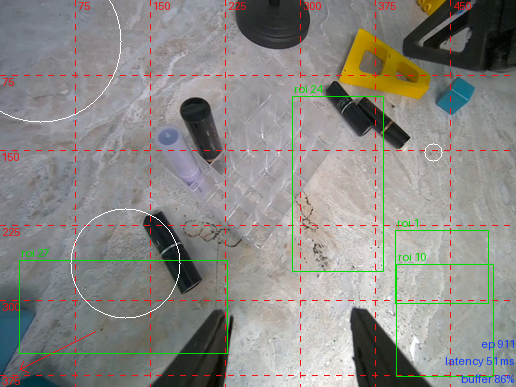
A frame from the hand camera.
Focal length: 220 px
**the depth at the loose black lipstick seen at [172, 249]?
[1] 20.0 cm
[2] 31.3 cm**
[1] 20.0 cm

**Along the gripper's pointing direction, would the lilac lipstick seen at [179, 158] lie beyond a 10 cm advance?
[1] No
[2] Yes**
[1] No

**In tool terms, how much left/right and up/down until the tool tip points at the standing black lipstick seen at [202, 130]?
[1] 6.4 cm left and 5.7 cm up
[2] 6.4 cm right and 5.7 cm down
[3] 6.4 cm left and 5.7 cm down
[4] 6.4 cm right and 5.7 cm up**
[1] 6.4 cm left and 5.7 cm up

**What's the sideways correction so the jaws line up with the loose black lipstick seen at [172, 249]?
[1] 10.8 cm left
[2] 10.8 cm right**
[1] 10.8 cm left

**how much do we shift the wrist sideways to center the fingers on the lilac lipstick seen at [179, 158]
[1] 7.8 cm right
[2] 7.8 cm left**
[2] 7.8 cm left

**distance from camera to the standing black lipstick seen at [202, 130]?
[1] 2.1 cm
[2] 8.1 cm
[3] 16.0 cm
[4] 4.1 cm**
[3] 16.0 cm

